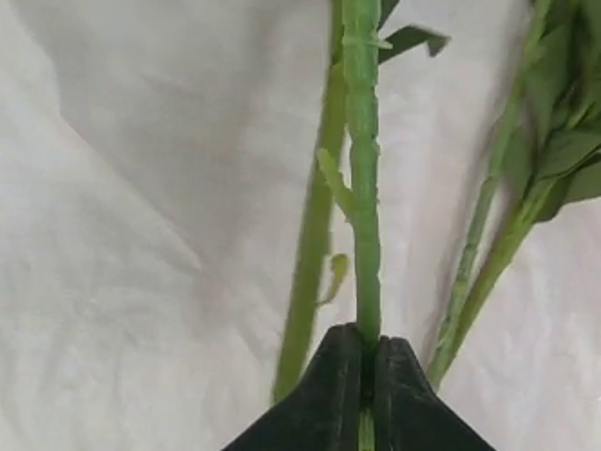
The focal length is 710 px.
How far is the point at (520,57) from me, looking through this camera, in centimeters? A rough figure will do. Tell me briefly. The distance between the lens and the point at (520,57) is 23 centimeters.
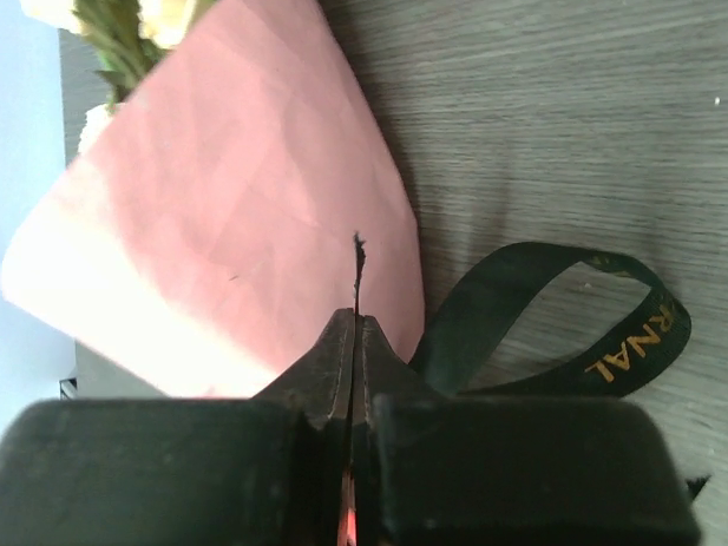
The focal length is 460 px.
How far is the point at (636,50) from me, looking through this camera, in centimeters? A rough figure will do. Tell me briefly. The distance between the lens and the point at (636,50) is 15 centimeters.
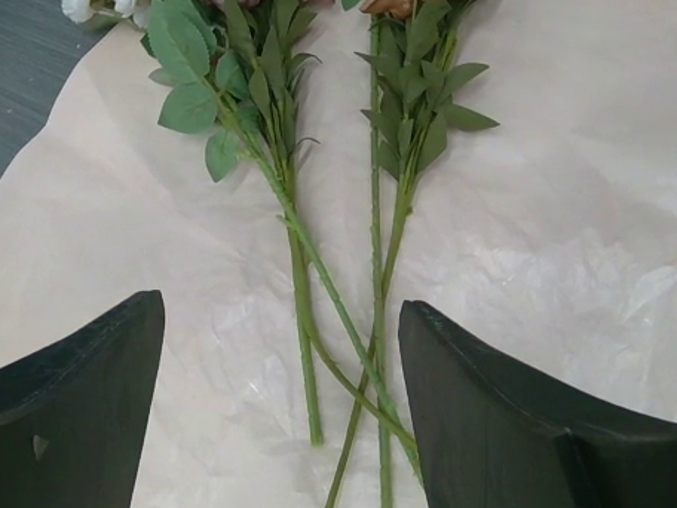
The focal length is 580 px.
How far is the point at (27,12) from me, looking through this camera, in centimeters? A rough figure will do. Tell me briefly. The distance between the lens and the point at (27,12) is 45 centimeters.
